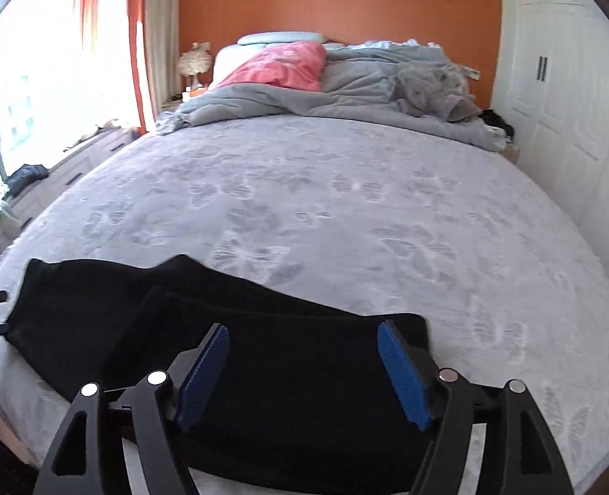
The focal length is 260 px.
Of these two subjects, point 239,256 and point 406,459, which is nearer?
point 406,459

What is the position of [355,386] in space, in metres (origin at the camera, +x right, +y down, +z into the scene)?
(0.045, 0.122, 0.201)

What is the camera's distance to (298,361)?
21.7 cm

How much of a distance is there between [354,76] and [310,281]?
1300mm

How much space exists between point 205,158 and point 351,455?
678 mm

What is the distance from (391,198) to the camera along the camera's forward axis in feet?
1.55

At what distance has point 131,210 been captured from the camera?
1.378 feet

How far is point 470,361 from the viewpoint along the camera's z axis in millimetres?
220

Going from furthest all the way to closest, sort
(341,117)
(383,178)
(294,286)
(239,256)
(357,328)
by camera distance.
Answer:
(341,117) → (383,178) → (239,256) → (294,286) → (357,328)

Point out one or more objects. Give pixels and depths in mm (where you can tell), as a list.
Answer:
- bedspread (346, 218): 411 mm
- pants (262, 382): 202 mm
- crumpled grey duvet (346, 92): 1119 mm
- window (31, 88)
- pink pillow (278, 65): 1028 mm

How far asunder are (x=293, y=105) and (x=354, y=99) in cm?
32.3

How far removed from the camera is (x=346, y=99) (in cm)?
106.5

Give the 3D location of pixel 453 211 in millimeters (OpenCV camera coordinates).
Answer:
(301, -74, 458)

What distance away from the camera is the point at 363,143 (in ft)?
2.42

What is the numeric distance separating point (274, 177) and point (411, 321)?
393 millimetres

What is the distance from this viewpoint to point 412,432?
0.544 feet

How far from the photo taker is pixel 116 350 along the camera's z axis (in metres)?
0.20

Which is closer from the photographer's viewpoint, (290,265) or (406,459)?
(406,459)
